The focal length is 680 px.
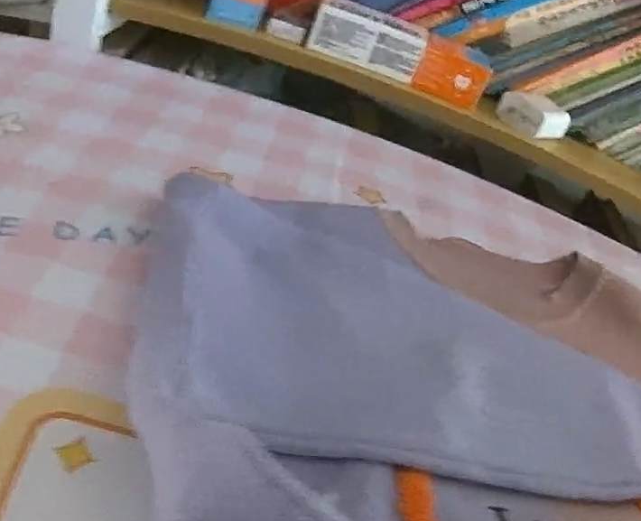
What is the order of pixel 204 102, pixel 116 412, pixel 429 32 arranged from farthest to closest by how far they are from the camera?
pixel 429 32
pixel 204 102
pixel 116 412

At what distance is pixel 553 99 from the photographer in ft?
1.913

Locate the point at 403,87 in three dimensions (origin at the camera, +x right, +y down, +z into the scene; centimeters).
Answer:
(6.6, -14.2, 53.2)

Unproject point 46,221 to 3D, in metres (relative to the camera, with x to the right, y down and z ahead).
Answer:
(-0.136, -0.024, 0.320)

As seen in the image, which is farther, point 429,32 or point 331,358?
point 429,32

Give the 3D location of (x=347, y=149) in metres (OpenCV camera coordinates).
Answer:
(0.019, -0.082, 0.489)

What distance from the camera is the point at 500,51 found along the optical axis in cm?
57.8

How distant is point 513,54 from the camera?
577 mm

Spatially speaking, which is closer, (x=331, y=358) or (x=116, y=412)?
(x=116, y=412)

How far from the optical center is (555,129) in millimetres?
545

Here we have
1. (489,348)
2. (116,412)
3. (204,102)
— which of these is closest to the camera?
(116,412)

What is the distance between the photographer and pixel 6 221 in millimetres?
310

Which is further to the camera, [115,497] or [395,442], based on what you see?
[395,442]

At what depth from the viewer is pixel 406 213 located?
441 millimetres

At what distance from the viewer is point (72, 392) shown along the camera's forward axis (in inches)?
9.49

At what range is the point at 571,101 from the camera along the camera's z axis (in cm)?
57.8

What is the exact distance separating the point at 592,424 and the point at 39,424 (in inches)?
9.98

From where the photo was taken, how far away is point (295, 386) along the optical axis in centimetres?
26.4

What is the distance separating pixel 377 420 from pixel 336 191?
7.81 inches

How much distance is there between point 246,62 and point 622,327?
424 mm

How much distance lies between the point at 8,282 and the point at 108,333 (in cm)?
5.5

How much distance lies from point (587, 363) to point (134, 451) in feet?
0.801

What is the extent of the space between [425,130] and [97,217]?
1.598 ft
